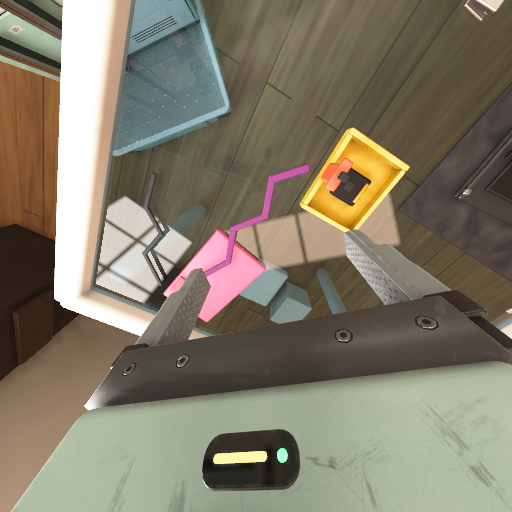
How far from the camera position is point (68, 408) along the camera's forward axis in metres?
1.126

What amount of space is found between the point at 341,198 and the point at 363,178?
0.139 feet

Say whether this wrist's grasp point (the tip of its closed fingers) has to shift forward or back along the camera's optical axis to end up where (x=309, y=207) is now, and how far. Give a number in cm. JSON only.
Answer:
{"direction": "forward", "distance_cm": 17.8}

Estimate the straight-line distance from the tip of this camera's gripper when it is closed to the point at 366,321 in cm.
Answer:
9.9

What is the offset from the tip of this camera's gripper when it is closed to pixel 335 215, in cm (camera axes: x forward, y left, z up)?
(20.2, -13.3, 7.8)

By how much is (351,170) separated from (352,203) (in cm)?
5.3

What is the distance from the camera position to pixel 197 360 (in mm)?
62

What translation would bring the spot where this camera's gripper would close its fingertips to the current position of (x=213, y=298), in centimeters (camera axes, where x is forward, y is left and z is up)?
(29.9, 11.1, -9.4)

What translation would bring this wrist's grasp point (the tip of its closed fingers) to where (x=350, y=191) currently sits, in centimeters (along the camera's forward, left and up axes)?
(16.8, -14.4, 11.1)

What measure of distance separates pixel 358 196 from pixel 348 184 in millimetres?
27

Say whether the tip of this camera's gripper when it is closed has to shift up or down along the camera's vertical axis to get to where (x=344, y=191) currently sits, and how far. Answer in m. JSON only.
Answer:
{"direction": "up", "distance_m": 0.111}

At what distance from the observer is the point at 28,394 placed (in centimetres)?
109.6

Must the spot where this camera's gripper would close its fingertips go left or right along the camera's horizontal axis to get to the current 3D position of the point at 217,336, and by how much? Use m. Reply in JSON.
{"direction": "left", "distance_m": 0.026}

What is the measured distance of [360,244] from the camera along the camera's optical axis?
117 mm

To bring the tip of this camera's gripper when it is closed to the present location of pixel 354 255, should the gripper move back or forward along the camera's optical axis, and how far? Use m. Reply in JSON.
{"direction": "back", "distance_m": 0.026}

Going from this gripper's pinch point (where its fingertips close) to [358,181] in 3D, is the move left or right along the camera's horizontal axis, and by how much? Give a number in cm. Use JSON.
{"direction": "right", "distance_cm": 15.3}

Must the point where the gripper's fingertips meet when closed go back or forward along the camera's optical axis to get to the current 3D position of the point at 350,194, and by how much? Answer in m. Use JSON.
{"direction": "forward", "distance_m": 0.170}

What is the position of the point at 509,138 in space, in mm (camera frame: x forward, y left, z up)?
(277, -362, 168)

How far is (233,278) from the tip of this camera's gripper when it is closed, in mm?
280

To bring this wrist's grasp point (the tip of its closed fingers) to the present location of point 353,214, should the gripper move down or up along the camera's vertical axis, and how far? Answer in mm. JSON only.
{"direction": "up", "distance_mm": 80}
